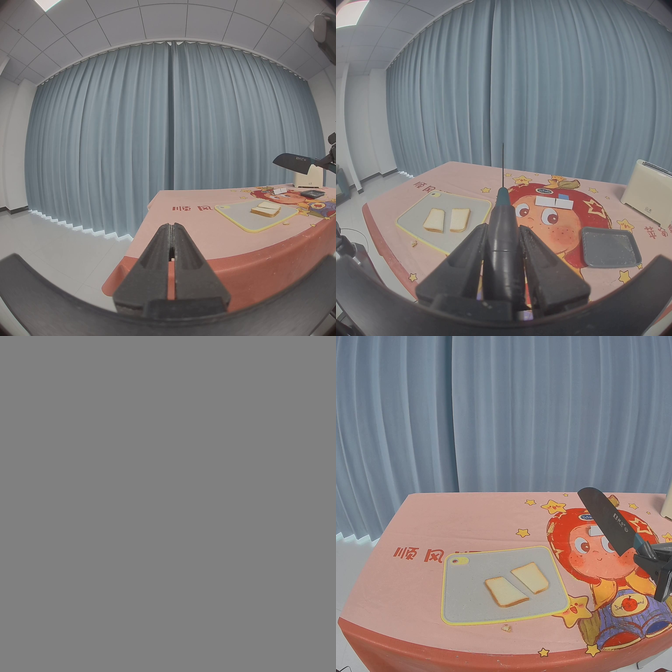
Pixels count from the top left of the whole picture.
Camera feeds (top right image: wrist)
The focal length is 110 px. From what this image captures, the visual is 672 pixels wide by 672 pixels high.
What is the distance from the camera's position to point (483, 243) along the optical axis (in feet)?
0.218

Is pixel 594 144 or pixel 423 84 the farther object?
pixel 423 84

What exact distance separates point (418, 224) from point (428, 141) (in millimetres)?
1682

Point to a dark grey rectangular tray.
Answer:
[609,247]

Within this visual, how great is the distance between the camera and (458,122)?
1.227 m

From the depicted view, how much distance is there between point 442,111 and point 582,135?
5.192 ft

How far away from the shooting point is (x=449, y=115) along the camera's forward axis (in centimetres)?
126.4

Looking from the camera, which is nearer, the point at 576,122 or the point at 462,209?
the point at 462,209

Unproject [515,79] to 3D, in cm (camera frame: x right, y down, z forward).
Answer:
(10.0, -77.6, 84.1)

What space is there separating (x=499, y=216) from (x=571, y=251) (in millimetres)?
235

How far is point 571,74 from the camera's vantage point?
0.680 meters

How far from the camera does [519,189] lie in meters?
0.429

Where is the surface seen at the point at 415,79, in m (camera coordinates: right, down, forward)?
(-1.416, -1.419, 1.227)

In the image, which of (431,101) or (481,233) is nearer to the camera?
(481,233)

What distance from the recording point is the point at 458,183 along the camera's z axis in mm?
468

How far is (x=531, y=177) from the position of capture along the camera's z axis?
0.516 m

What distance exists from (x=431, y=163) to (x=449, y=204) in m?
1.696

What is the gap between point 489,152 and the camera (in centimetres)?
119.4
